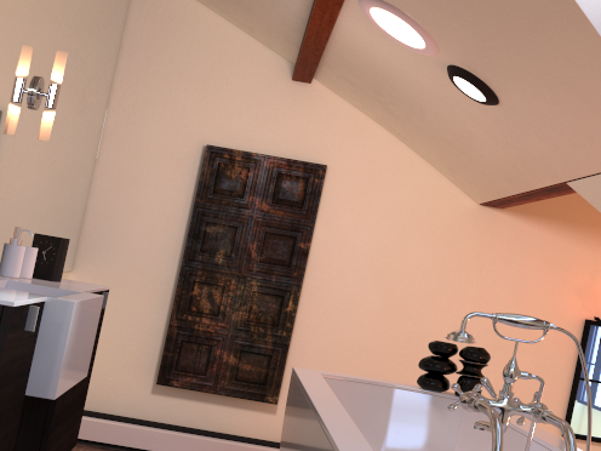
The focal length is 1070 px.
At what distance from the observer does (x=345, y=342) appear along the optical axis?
569cm

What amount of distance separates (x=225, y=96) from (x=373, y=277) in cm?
124

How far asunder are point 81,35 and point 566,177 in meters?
2.08

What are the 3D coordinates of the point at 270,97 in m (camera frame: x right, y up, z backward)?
(-0.16, 0.68, -5.73)

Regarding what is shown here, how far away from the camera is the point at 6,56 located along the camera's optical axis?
336cm

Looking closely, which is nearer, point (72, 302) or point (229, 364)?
point (72, 302)

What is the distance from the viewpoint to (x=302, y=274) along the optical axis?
562 centimetres

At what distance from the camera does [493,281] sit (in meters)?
5.75

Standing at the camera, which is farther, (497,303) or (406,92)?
(497,303)

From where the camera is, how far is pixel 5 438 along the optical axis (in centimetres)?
267

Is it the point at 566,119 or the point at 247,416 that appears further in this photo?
the point at 247,416

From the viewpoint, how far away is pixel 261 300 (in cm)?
560

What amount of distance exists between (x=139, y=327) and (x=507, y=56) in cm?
283

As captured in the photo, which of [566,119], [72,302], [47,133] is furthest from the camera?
[47,133]

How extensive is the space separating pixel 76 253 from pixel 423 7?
2.70 m

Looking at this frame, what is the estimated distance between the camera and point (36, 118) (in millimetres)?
3982

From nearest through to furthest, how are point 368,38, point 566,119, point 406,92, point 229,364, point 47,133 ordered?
point 566,119 → point 47,133 → point 368,38 → point 406,92 → point 229,364

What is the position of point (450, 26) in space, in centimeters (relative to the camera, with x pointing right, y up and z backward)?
(49, 66, -360)

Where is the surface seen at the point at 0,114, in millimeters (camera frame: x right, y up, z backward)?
(-964, 356, -3425)

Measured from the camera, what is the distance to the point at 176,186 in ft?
18.6

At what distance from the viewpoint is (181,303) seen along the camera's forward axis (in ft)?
18.3

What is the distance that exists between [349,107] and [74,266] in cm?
168

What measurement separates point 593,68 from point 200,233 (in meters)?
2.90
